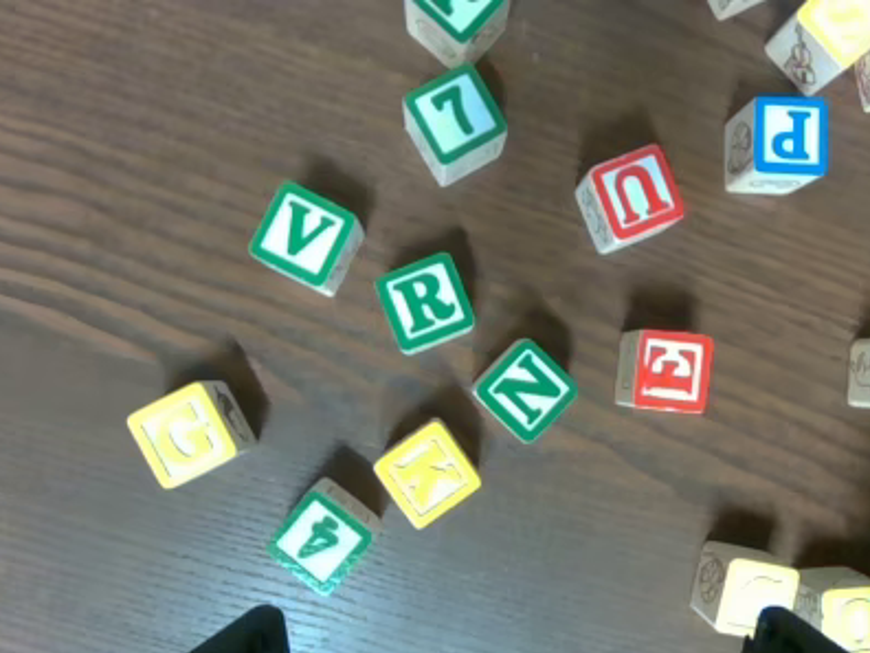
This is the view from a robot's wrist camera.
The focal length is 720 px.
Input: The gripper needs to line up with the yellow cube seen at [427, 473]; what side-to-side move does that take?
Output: left: 3.1 cm
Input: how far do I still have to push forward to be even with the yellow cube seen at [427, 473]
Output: 15.6 cm
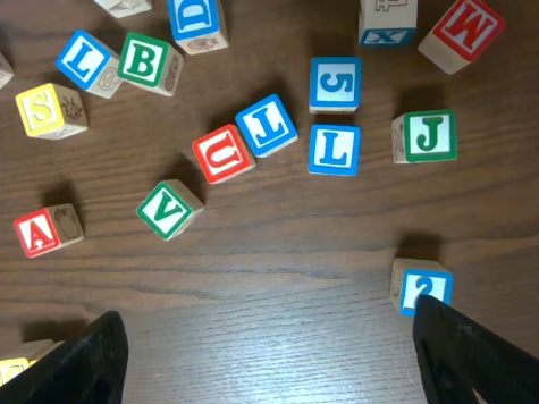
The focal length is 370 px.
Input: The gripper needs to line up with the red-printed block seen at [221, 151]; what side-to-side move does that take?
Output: left: 2.5 cm
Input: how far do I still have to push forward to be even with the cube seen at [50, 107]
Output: 17.9 cm
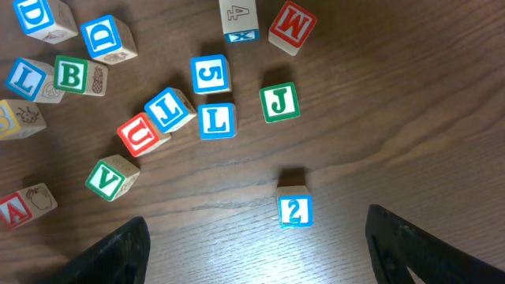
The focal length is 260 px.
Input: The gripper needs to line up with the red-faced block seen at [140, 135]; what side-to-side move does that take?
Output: left: 9.8 cm
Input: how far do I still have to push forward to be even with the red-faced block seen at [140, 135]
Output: 13.5 cm
